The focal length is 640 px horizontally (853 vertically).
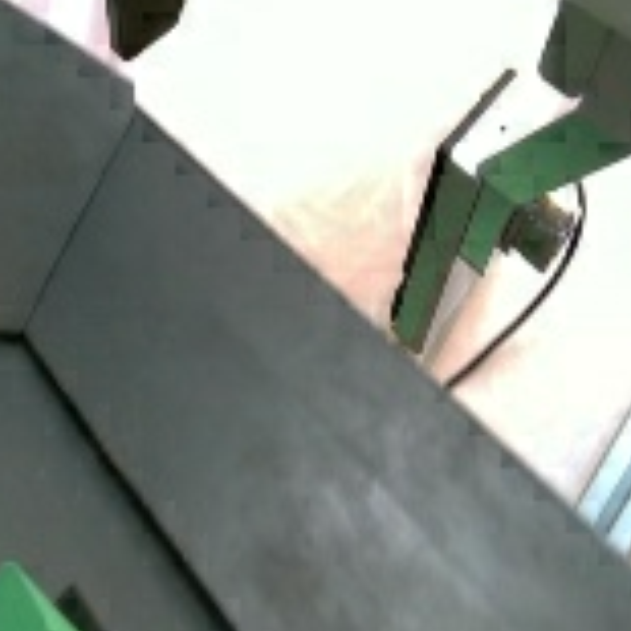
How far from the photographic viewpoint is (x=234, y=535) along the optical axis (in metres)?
0.405

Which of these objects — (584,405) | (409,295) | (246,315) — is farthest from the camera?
(584,405)

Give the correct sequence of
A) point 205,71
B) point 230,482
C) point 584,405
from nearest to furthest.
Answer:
1. point 230,482
2. point 584,405
3. point 205,71

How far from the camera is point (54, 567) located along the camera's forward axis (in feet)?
1.082

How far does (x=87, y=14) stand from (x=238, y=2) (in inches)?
9.86

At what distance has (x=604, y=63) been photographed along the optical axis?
3.61 inches

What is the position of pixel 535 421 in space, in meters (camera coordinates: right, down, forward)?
(0.174, 0.063, 0.543)

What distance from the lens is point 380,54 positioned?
61.0cm

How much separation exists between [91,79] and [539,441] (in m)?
0.450

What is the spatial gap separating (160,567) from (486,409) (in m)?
0.296

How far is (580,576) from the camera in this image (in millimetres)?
422

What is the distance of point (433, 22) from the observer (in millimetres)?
594

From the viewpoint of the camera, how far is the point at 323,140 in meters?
0.619

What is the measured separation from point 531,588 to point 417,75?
0.343m

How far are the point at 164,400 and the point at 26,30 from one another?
0.858 feet

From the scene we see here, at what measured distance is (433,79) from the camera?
58.6cm

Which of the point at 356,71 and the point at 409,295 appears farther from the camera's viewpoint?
the point at 356,71

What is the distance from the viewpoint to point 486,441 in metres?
0.463

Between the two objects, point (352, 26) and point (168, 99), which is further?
point (168, 99)

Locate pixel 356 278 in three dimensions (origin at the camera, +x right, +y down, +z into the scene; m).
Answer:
(0.036, -0.025, 0.591)

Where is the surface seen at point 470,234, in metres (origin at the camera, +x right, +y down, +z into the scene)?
(0.026, -0.010, 0.111)

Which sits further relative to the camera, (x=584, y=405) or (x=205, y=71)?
(x=205, y=71)

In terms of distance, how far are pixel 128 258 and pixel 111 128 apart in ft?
0.407
